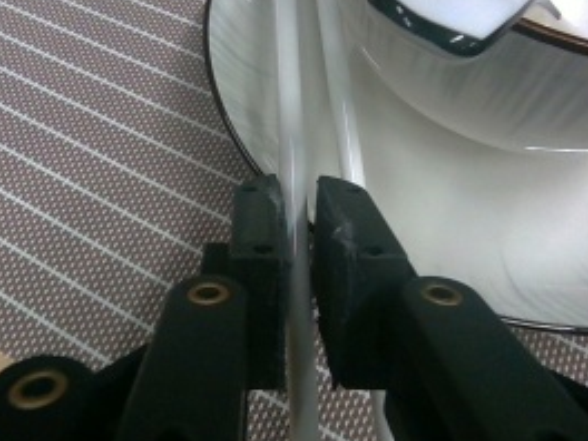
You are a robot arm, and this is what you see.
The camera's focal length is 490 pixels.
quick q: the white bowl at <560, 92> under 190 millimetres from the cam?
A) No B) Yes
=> B)
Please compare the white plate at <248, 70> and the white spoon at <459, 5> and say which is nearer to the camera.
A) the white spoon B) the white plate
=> A)
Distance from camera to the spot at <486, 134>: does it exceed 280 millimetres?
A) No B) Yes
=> A)
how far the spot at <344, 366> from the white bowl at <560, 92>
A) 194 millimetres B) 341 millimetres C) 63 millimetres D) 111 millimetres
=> C)
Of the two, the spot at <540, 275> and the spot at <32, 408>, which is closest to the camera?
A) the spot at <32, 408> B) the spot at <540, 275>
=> A)
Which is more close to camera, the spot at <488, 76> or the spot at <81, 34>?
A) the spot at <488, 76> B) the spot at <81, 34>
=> A)
